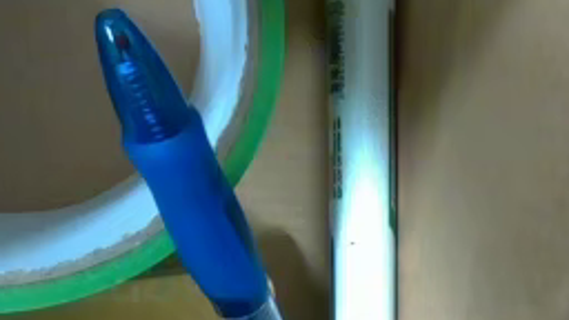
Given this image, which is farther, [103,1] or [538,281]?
[103,1]

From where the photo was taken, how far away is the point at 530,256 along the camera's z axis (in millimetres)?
115

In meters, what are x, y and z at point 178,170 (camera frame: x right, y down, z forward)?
(-0.013, 0.001, 0.095)

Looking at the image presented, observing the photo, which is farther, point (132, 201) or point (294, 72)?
point (294, 72)

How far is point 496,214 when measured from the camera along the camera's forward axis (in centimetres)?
12.6

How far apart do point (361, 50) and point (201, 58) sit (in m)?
0.035

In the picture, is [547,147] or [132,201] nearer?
[547,147]

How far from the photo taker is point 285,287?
0.593 ft

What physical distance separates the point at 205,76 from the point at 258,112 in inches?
1.25

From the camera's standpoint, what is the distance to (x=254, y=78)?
0.127 m

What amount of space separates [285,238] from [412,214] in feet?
0.116

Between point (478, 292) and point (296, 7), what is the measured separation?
3.22 inches

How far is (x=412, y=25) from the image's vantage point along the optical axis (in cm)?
16.1

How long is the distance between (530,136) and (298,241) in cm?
7.8

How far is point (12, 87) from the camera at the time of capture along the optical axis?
161 millimetres

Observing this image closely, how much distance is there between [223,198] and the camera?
102mm

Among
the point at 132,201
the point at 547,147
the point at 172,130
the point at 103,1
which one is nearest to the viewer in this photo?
the point at 172,130

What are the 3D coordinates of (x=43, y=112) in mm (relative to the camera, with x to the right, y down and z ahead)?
(-50, -10, 162)

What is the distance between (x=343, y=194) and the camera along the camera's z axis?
163mm

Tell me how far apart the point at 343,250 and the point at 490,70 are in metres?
0.055

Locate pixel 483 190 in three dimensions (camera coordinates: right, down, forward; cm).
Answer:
(3.7, 0.6, 13.0)

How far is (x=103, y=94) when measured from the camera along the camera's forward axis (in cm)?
16.5

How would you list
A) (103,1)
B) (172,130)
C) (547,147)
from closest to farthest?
(172,130) < (547,147) < (103,1)
